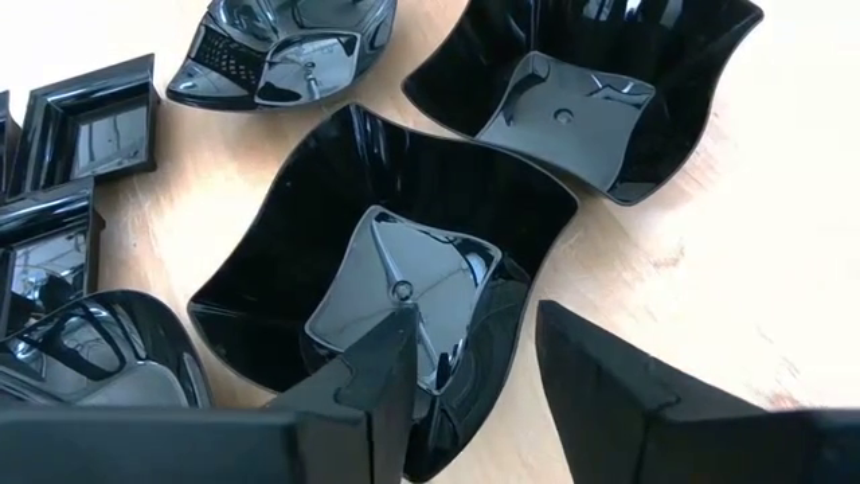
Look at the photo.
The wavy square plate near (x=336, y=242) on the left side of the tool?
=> yes
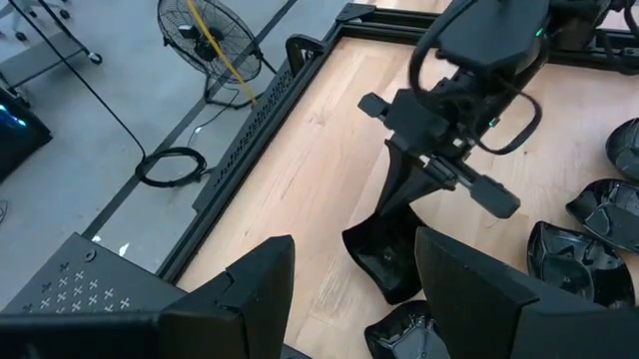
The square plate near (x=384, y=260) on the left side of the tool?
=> no
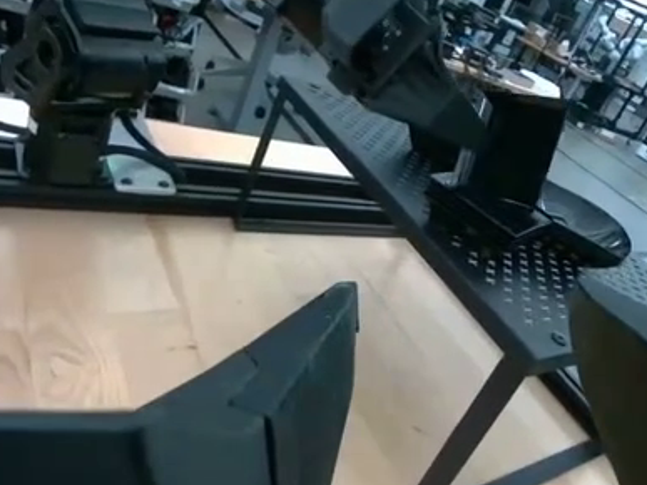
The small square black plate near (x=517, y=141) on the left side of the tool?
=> no
